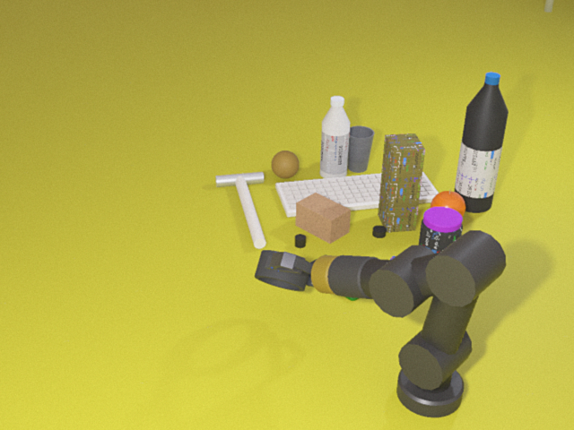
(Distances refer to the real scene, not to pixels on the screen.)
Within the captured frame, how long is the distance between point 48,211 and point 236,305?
0.53 meters

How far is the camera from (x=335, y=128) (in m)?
1.86

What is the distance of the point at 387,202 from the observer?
1.72 metres

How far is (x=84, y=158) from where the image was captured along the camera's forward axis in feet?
6.57

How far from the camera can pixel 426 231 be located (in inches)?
62.96

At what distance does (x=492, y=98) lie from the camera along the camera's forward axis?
5.546 feet

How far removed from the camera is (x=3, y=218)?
1767mm

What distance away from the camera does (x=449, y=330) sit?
1.21 metres

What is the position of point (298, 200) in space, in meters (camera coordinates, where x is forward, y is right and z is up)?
(1.819, 0.025, 0.033)

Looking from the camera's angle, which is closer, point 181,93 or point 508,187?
point 508,187

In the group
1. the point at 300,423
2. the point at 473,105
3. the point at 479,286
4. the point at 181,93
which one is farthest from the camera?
the point at 181,93

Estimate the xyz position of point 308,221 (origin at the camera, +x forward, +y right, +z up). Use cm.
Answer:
(172.7, 4.5, -1.4)

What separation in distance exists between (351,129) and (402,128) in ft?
0.88

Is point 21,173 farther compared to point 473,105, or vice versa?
point 21,173

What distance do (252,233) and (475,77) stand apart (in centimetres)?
110.9

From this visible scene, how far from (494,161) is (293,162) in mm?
454

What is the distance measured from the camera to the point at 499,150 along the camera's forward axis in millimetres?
1747
